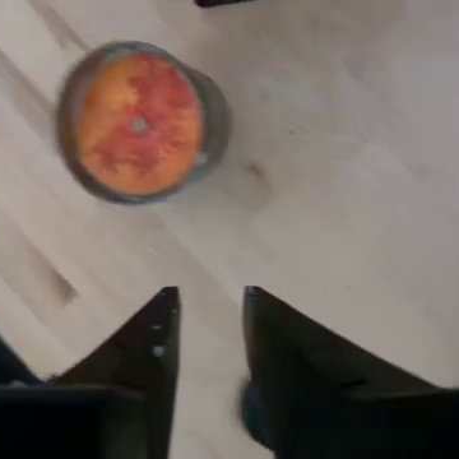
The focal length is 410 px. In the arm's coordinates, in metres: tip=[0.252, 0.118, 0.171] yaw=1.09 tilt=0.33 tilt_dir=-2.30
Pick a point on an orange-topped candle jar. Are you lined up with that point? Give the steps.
Orange-topped candle jar: pixel (143, 139)
Spot straight below the gripper: (270, 191)
Gap right in the picture ≈ -0.058 m
Gap up in the picture ≈ 0.036 m
Picture right, in the arm's axes = (cos(yaw), sin(yaw)) = (cos(1.09), sin(1.09)) = (0.462, 0.887)
Picture up, in the arm's axes = (-sin(yaw), cos(yaw)) = (-0.887, 0.462)
Move = gap right × picture right + gap up × picture up = -0.058 × (0.462, 0.887) + 0.036 × (-0.887, 0.462) = (-0.059, -0.035) m
Goal = tip + move = (0.252, 0.118) + (-0.059, -0.035) = (0.193, 0.083) m
Distance to move = √((-0.059)² + (-0.035)²) = 0.069 m
Lined up (within 0.02 m)? 0.069 ≥ 0.02, so no
